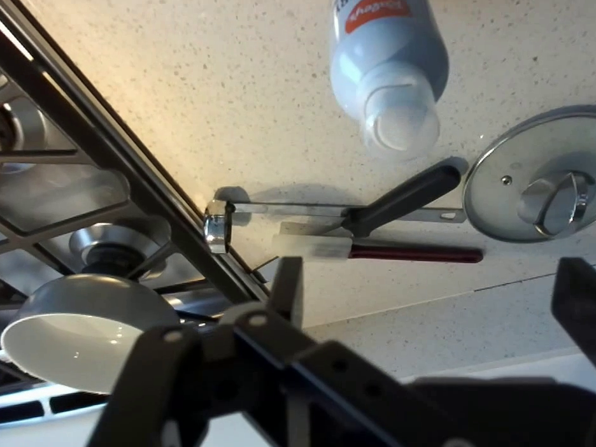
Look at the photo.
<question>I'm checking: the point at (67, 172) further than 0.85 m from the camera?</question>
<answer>No</answer>
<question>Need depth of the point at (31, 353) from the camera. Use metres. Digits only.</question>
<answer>0.528</answer>
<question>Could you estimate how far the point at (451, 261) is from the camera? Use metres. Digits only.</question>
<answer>0.533</answer>
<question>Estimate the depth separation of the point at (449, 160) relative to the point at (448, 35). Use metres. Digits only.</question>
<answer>0.088</answer>
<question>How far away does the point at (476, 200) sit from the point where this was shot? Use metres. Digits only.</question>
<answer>0.459</answer>
